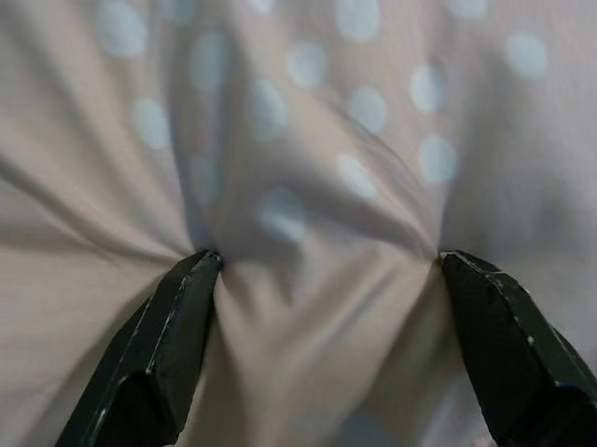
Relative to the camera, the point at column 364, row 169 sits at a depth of 8.9 cm.
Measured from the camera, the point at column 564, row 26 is 8.8 cm away.
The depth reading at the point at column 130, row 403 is 6.7 cm.
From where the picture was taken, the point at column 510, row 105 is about 9.2 cm away.
